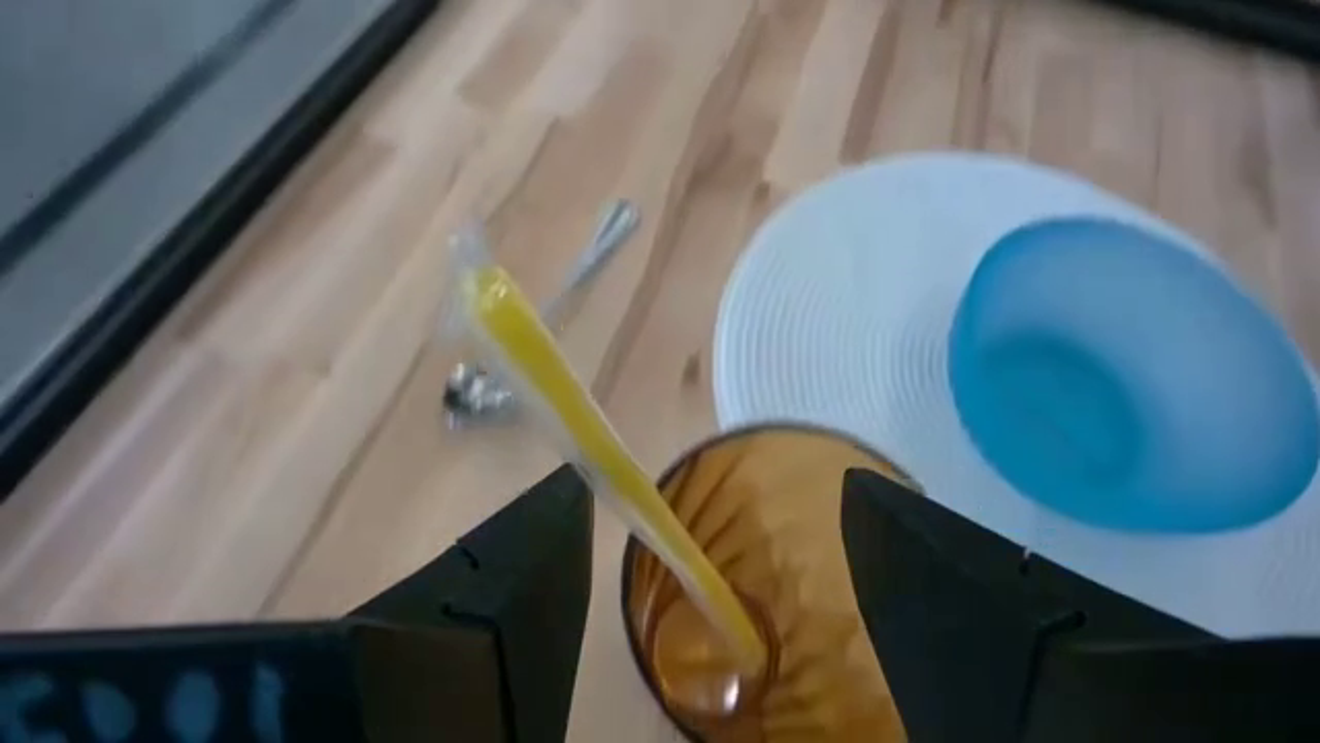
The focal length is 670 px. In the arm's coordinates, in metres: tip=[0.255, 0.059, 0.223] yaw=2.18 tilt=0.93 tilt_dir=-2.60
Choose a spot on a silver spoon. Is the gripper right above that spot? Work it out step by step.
Silver spoon: at (479, 399)
Going straight down, the gripper lands at: (646, 693)
Gap right in the image ≈ -0.091 m
Gap up in the image ≈ 0.138 m
Image right, in the arm's axes = (cos(yaw), sin(yaw)) = (cos(2.18), sin(2.18)) = (-0.572, 0.820)
Image up, in the arm's axes = (-sin(yaw), cos(yaw)) = (-0.820, -0.572)
Move = gap right * image right + gap up * image up = -0.091 * (-0.572, 0.820) + 0.138 * (-0.820, -0.572) = (-0.061, -0.154) m
Goal = tip + move = (0.255, 0.059) + (-0.061, -0.154) = (0.194, -0.095) m
Distance to move = sqrt((-0.061)^2 + (-0.154)^2) = 0.166 m
Lined up (within 0.02 m)? 0.166 >= 0.02, so no
